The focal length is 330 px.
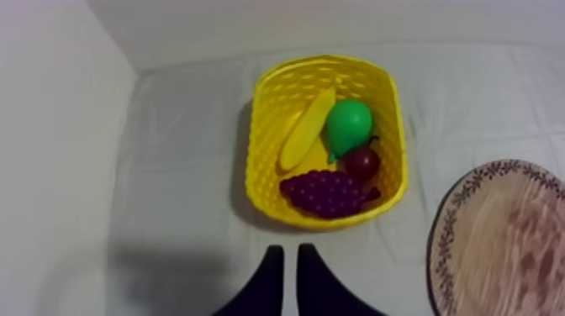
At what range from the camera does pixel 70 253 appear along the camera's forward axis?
38.8 centimetres

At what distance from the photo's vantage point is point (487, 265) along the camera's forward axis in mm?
393

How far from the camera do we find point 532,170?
0.43 meters

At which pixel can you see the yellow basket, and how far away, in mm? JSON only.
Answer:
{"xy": [263, 168], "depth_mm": 436}

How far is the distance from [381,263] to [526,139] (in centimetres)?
35.7

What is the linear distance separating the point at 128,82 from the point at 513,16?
2.656ft

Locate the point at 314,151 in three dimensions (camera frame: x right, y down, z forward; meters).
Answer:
(0.050, -0.015, 0.502)

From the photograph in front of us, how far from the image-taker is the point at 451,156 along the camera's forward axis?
475mm

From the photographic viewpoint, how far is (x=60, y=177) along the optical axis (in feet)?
1.28

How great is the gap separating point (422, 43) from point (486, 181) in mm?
305

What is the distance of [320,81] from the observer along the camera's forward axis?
0.48 meters

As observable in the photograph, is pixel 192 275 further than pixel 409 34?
No

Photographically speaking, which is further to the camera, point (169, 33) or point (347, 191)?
point (169, 33)

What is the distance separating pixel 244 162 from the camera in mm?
521

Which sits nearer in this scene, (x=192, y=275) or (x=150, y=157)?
(x=192, y=275)

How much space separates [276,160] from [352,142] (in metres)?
0.12

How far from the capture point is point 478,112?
0.50 meters

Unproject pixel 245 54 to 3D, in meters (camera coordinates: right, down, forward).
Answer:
(-0.071, -0.210, 0.612)
